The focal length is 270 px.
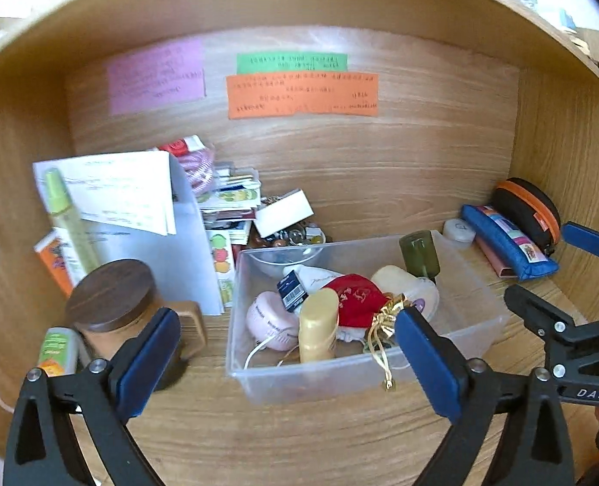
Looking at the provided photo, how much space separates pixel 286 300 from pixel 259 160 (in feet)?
0.653

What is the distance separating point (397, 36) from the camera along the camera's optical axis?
0.892 feet

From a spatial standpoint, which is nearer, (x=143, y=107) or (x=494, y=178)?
(x=143, y=107)

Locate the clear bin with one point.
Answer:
(357,370)

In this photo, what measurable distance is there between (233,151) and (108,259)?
22.0 centimetres

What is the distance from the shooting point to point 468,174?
0.404 metres

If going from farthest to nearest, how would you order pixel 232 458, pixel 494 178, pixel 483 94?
pixel 494 178 → pixel 483 94 → pixel 232 458

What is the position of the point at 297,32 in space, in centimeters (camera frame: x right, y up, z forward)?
(0.1, 27.0, 26.1)

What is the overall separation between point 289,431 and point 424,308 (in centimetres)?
18.3

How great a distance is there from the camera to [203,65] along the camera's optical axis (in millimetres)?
270

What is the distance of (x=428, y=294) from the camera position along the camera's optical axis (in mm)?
252

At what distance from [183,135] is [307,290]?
26.1 cm

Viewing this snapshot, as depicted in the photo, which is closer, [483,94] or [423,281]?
[423,281]

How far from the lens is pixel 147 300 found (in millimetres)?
181

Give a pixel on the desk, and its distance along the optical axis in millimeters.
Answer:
(288, 452), 172 millimeters

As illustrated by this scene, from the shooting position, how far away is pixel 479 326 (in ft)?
0.614

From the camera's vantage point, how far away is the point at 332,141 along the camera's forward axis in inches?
13.87

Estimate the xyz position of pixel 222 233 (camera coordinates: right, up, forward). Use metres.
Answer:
(-0.083, 0.010, 0.277)

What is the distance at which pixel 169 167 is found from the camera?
7.52 inches
